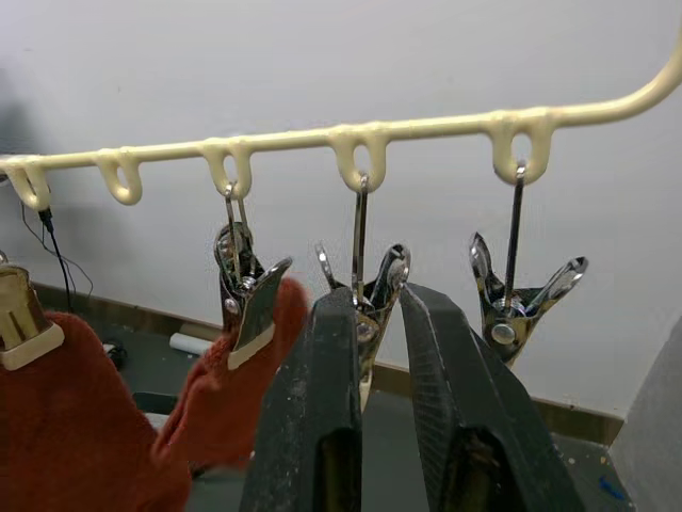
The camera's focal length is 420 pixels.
> Checking: how far is the point at (335, 304) from my camera right now? Roughly is fine.
9 cm
> Does the gap between the lens and the point at (312, 397) exceed 3 cm? Answer yes or no.
Yes
> If I'm looking through this camera, how far away is the point at (310, 367)? Roughly is fine.
7 cm
> Need the closer of the point at (454, 405) and the point at (88, 335) to the camera.
The point at (454, 405)
